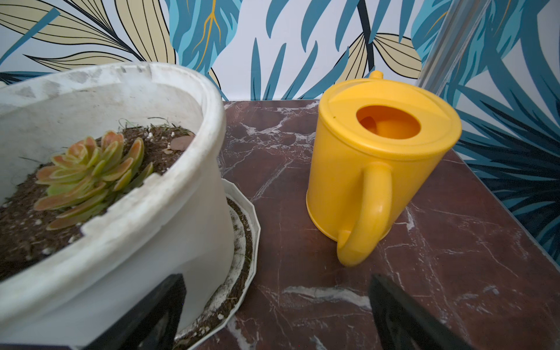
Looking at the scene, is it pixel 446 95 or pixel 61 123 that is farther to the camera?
pixel 446 95

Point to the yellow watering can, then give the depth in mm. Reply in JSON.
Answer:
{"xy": [375, 157], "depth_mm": 121}

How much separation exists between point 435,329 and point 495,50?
1.374 ft

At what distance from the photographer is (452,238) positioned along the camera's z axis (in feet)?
0.662

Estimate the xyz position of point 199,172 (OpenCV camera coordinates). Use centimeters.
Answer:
(-2.9, 0.0, 7.6)

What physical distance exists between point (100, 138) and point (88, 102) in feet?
0.089

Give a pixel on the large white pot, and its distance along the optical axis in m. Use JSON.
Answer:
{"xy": [157, 218], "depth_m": 0.063}

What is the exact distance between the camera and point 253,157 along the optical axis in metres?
0.289

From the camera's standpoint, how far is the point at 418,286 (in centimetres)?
17.4

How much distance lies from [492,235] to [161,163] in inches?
12.49

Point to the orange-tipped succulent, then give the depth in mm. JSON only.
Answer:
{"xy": [87, 173], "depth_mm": 110}

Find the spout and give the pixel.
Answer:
(376,74)

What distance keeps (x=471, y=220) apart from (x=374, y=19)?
0.328 m

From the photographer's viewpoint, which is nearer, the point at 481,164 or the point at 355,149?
the point at 355,149

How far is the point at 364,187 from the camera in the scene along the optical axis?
0.122 metres

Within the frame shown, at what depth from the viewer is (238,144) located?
0.309 m

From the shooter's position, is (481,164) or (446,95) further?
(446,95)

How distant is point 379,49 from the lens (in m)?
0.374

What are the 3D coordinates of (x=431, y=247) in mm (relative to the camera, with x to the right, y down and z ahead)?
(157, 70, 197)

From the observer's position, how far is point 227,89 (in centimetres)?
42.5

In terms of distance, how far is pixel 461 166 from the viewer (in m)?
0.267
